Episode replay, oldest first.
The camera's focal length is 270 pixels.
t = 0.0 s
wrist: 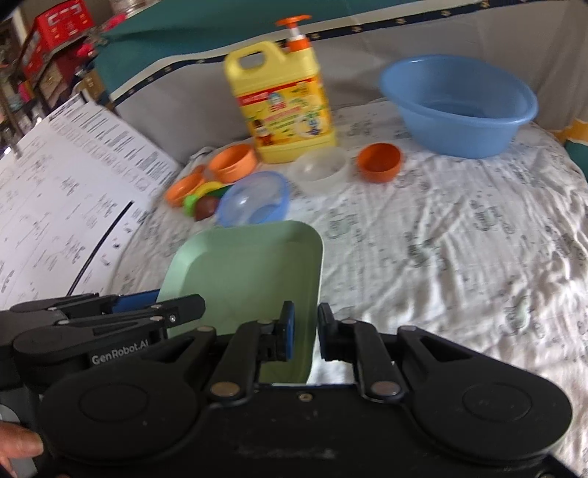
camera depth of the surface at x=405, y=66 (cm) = 41.9
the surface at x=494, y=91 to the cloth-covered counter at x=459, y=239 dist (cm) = 34.8
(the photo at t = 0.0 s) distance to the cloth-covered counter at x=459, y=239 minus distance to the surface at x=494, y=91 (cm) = -8.6
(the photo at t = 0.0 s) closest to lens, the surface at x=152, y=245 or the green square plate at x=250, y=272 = green square plate at x=250, y=272
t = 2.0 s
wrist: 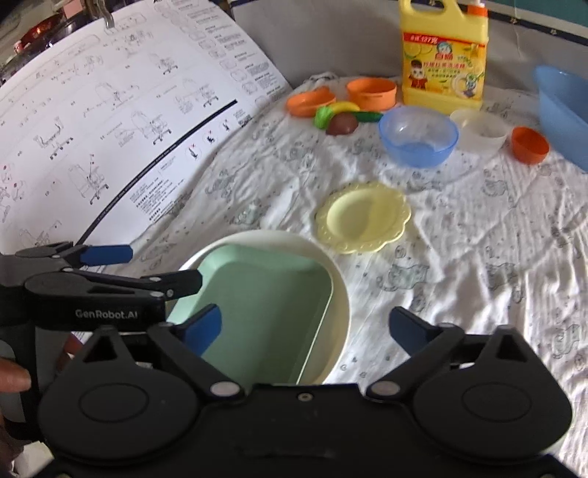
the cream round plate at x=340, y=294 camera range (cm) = 21.8
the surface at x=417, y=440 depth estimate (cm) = 3.9
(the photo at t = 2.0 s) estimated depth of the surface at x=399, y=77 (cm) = 50.7
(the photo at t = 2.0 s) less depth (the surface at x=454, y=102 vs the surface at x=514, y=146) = surface at x=514, y=146
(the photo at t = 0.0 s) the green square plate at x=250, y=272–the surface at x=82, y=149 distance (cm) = 70.1
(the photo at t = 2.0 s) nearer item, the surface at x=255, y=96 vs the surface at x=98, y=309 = surface at x=98, y=309
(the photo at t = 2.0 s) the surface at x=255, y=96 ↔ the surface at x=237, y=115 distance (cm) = 9.2
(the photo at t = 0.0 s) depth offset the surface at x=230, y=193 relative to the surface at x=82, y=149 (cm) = -12.3
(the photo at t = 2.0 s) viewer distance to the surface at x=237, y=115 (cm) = 52.3
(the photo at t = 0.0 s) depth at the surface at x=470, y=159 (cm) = 35.3
